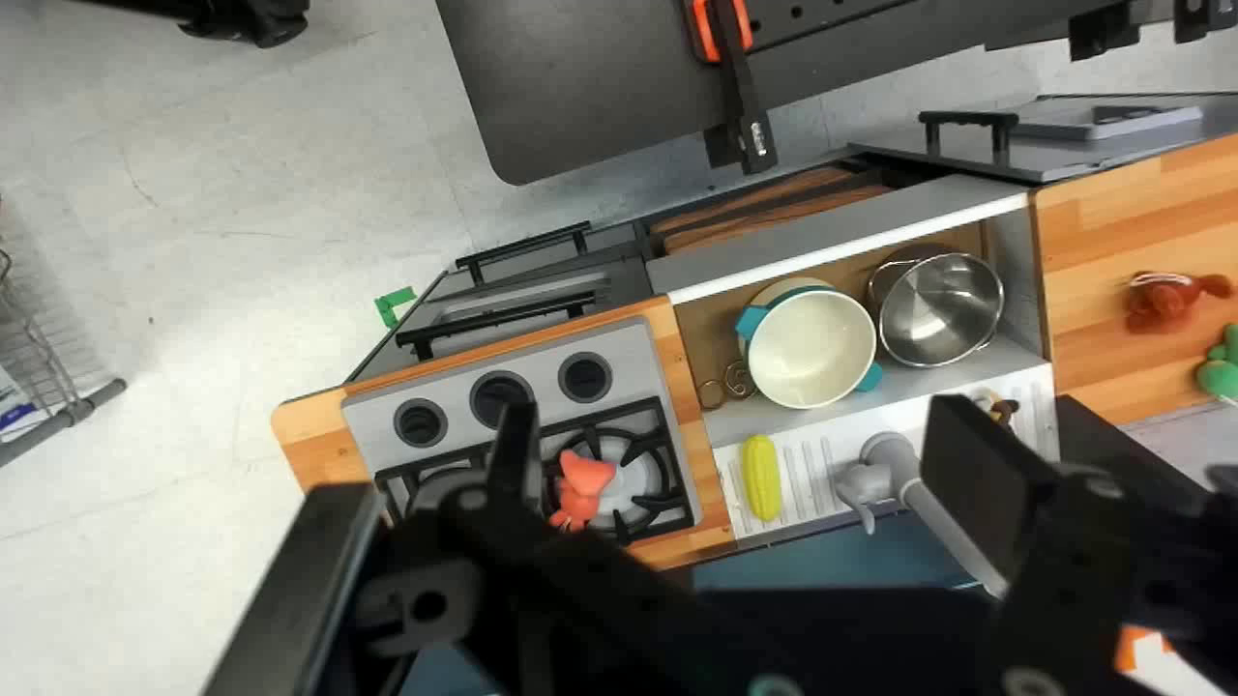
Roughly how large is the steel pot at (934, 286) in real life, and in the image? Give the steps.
Actual size ≈ 12.6 cm
Edges: (920, 243), (955, 361)
Size in pixels = √((955 − 920)² + (361 − 243)²) = 123 px
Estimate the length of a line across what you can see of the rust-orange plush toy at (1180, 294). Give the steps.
Actual size ≈ 5.1 cm
Edges: (1179, 329), (1181, 274)
Size in pixels = √((1181 − 1179)² + (329 − 274)²) = 55 px
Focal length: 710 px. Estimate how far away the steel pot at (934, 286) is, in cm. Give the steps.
Distance from the camera = focal length × actual size ÷ size in pixels = 710 × 12.6 ÷ 123 = 72.7 cm
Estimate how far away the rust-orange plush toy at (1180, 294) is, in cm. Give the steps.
Distance from the camera = focal length × actual size ÷ size in pixels = 710 × 5.1 ÷ 55 = 65.8 cm
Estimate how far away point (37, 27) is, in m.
1.100
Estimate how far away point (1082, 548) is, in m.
0.087
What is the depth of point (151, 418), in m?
1.310
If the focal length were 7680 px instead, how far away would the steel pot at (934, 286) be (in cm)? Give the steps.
Distance from the camera = focal length × actual size ÷ size in pixels = 7680 × 12.6 ÷ 123 = 786.7 cm
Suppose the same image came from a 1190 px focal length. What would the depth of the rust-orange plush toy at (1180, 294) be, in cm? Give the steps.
Distance from the camera = focal length × actual size ÷ size in pixels = 1190 × 5.1 ÷ 55 = 110.3 cm
